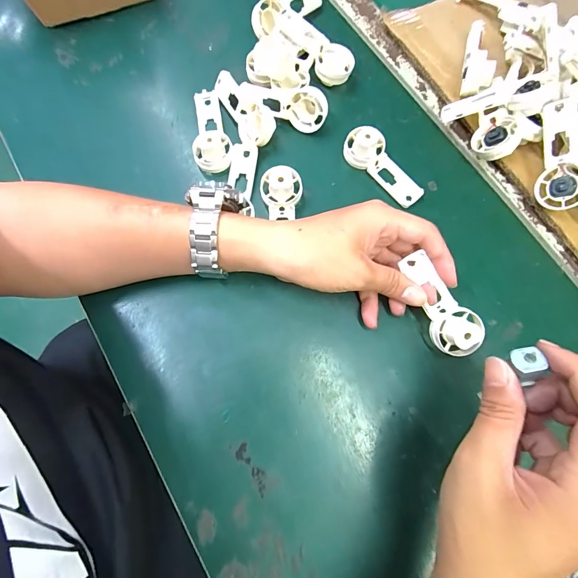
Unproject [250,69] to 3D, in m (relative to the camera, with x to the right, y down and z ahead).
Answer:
(-0.042, -0.236, 0.377)

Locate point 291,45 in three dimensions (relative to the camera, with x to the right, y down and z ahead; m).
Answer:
(0.002, -0.257, 0.371)

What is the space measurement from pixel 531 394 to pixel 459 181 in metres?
0.232

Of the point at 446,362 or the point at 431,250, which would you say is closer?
the point at 431,250

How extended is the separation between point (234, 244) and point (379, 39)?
0.322m

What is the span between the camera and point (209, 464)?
289 mm

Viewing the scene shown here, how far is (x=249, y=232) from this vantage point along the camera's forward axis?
10.62 inches

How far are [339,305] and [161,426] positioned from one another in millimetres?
185

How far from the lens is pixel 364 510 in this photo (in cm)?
27.9

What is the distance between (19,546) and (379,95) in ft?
1.517

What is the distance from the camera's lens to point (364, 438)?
29.2 centimetres

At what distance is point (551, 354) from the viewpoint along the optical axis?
19.7cm

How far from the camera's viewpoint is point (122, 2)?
1.337 ft

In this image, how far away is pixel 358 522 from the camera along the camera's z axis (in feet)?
0.909

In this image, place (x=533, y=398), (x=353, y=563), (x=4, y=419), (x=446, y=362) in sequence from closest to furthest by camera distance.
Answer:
(x=533, y=398)
(x=4, y=419)
(x=353, y=563)
(x=446, y=362)

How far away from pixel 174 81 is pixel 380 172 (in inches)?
10.12

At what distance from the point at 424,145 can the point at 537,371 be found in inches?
10.35

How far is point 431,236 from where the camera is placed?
271 mm

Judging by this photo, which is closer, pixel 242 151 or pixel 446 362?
pixel 446 362

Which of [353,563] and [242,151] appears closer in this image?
[353,563]

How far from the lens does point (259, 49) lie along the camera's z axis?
0.368m

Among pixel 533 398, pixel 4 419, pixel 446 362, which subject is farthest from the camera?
pixel 446 362

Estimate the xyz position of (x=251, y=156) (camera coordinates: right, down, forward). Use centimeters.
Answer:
(-3.8, -13.5, 35.6)
